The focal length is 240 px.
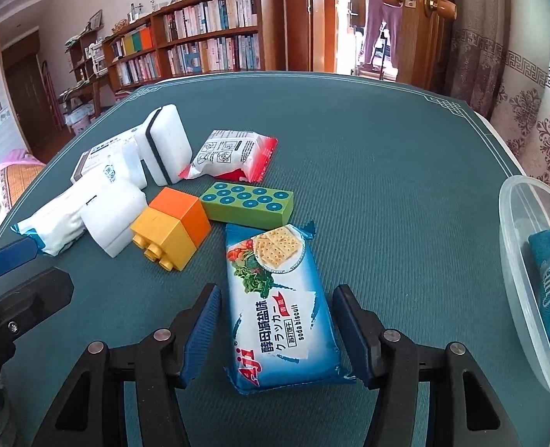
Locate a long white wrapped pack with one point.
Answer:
(52, 220)

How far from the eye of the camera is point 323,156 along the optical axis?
0.210 meters

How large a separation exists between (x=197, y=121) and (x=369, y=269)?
0.882 feet

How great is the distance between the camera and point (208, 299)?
102 millimetres

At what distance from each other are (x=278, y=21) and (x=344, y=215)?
4.153ft

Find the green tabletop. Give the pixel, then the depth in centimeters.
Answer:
(391, 156), 20.6 centimeters

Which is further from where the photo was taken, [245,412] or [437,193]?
[437,193]

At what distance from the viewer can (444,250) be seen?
0.137m

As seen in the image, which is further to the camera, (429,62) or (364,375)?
(429,62)

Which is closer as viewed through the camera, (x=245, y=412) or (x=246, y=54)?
(x=245, y=412)

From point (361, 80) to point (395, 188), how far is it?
306mm

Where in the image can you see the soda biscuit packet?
(281, 304)

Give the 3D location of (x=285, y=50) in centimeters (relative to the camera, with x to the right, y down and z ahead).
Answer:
(5.5, -95.4, 106.4)

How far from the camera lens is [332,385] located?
0.094 meters

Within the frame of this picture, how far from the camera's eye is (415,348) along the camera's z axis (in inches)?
2.56

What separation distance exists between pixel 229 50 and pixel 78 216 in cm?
131.7

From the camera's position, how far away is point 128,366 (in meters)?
0.060

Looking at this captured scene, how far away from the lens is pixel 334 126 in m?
0.246

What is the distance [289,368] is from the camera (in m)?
0.084

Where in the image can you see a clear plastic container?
(515, 242)

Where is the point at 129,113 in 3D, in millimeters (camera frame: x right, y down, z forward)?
(-277, -211, 358)

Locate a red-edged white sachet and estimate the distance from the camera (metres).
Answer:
(233, 154), 0.175 metres
